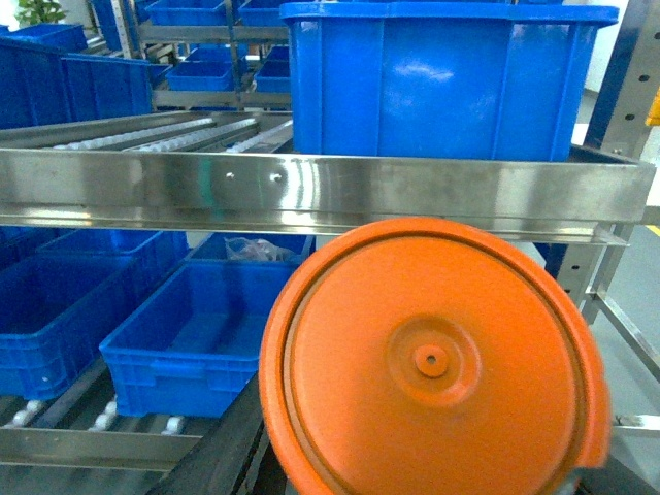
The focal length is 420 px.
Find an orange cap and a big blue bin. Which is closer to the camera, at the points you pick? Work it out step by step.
Orange cap: pixel (433, 361), depth ≈ 6.5 cm
Big blue bin: pixel (433, 84), depth ≈ 44.8 cm
Depths: 6.5 < 44.8
Answer: orange cap
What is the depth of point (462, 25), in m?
0.423
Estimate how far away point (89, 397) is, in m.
0.876
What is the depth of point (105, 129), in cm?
93.3
